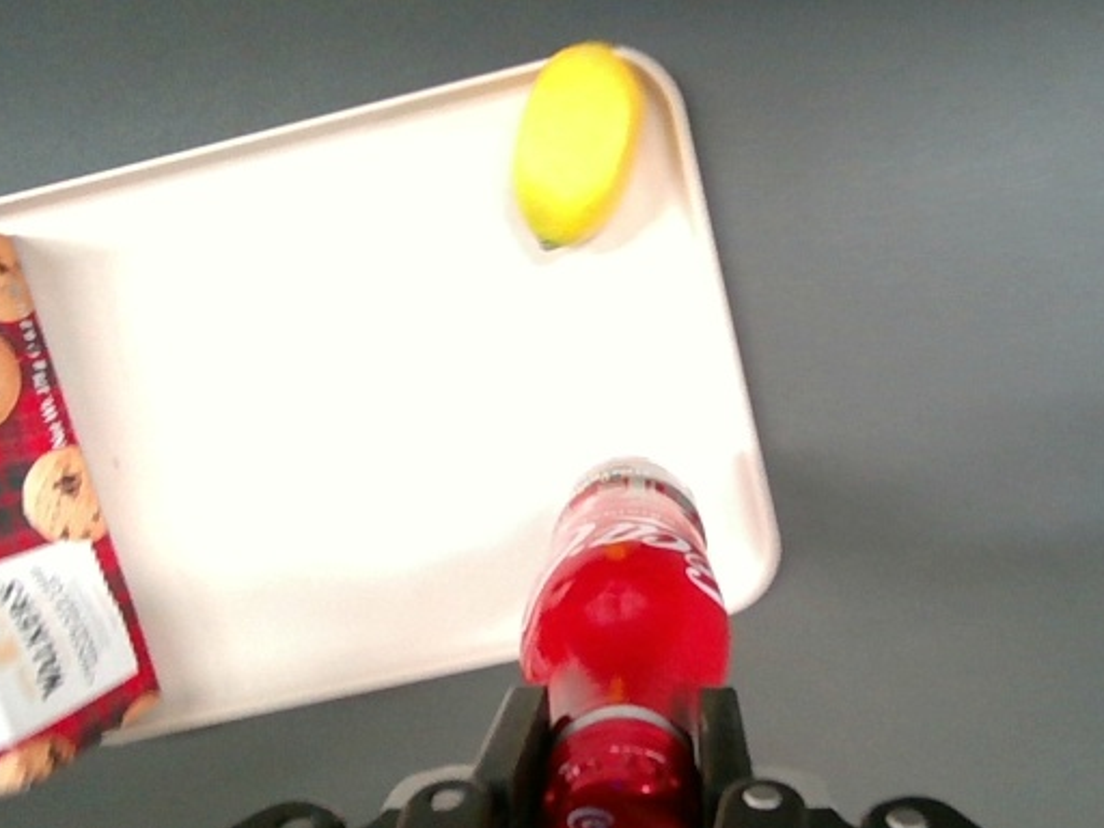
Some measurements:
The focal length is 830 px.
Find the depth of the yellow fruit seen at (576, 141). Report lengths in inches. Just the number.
12.6

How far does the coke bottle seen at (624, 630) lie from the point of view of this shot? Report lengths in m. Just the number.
0.166

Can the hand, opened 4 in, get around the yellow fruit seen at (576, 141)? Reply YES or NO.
YES.

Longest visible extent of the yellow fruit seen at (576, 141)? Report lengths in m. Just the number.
0.081

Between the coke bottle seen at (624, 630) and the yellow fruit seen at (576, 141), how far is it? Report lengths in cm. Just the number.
22.0

